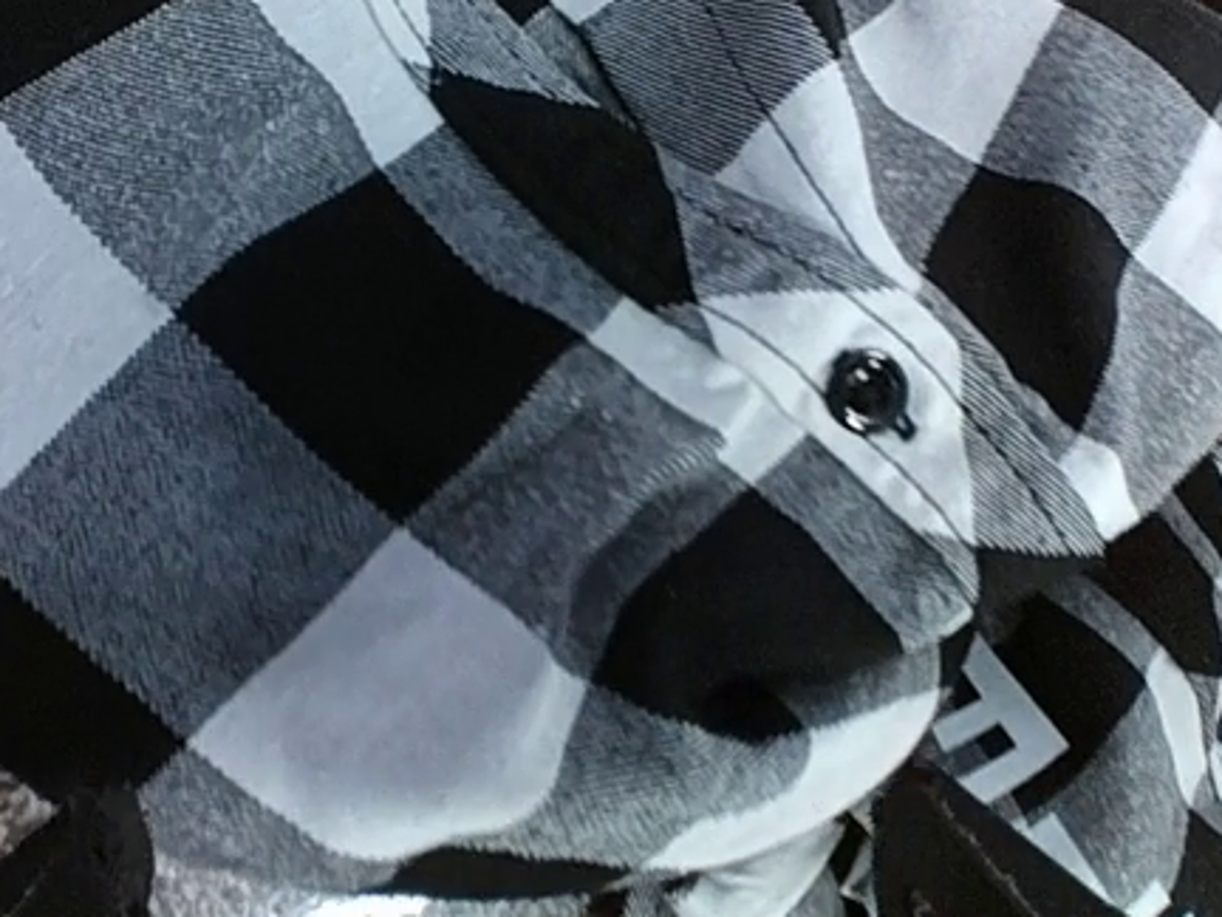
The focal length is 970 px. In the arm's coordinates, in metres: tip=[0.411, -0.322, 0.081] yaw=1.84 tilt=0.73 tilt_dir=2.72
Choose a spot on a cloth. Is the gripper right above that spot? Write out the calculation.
Cloth: pixel (465, 273)
Going straight down, the gripper lands at: (429, 772)
Offset right in the picture ~ 0.013 m
Offset up in the picture ~ 0.065 m
Picture right, in the arm's axes = (cos(yaw), sin(yaw)) = (cos(1.84), sin(1.84)) = (-0.266, 0.964)
Picture up, in the arm's axes = (-sin(yaw), cos(yaw)) = (-0.964, -0.266)
Move = offset right * picture right + offset up * picture up = 0.013 * (-0.266, 0.964) + 0.065 * (-0.964, -0.266) = (-0.066, -0.005) m
Target = tip + move = (0.411, -0.322) + (-0.066, -0.005) = (0.345, -0.327) m
Length of the move = sqrt((-0.066)**2 + (-0.005)**2) = 0.066 m
Lined up (within 0.02 m)? 0.066 >= 0.02, so no
